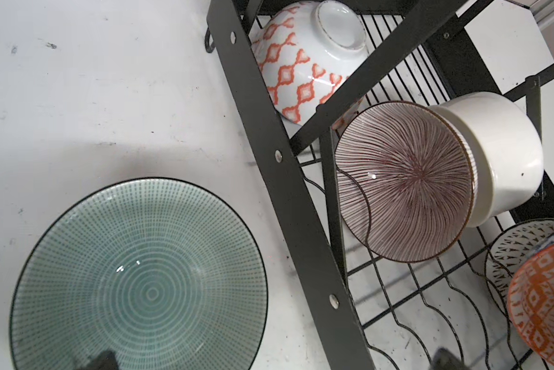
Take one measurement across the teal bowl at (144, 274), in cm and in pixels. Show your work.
Physical size ≈ 11.1 cm
Edge pixels: (33, 250), (248, 369)
Size in pixels = √((248 - 33)² + (369 - 250)²) = 246 px
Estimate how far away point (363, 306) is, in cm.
26.9
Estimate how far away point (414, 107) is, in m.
0.22
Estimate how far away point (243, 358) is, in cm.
16.2
